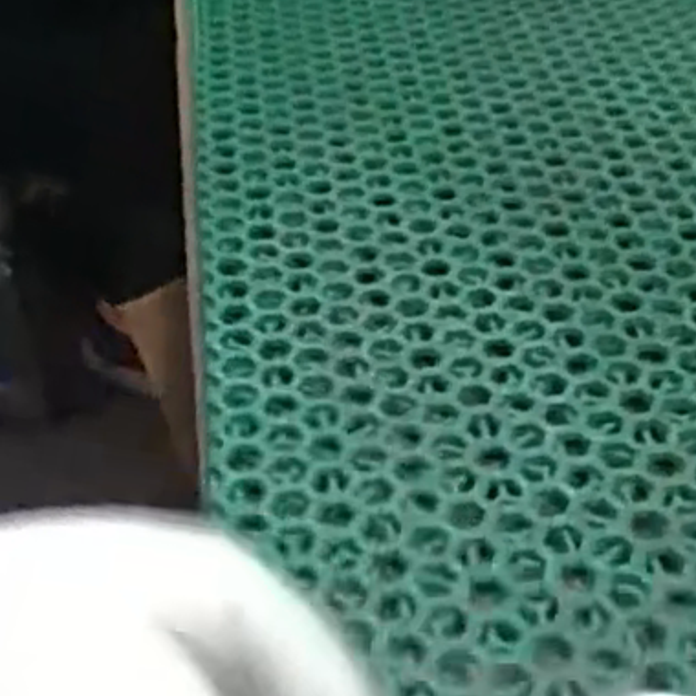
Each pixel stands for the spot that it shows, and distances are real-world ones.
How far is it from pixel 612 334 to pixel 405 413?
0.220ft

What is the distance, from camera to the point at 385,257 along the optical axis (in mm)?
383

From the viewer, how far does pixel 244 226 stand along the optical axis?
1.315 ft

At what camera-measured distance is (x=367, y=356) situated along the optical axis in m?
0.35

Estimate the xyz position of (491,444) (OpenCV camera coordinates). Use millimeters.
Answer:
(38, 25, 319)

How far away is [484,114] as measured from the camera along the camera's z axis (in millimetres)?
448

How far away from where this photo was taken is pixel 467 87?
0.47 meters

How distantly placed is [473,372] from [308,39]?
0.21 meters

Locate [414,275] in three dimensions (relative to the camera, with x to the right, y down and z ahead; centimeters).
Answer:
(2.1, -2.2, 37.5)

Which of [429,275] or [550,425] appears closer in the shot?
[550,425]

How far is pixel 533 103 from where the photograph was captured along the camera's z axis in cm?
45.4

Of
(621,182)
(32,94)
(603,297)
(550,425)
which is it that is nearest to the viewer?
(550,425)

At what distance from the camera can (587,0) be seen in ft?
1.70

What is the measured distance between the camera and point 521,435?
12.61 inches

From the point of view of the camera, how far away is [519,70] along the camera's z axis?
18.72 inches

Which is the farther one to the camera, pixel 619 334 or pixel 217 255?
pixel 217 255

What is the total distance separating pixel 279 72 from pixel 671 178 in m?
0.17

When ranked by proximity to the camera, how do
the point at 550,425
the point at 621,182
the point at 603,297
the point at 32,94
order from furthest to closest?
the point at 32,94 > the point at 621,182 > the point at 603,297 > the point at 550,425

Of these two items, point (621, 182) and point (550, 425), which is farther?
point (621, 182)

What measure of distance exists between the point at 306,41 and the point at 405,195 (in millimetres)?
122

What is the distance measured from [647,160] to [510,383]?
0.409ft

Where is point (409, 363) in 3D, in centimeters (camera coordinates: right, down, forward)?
(1.7, 0.4, 34.4)

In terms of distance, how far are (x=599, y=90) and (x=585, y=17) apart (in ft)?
0.21
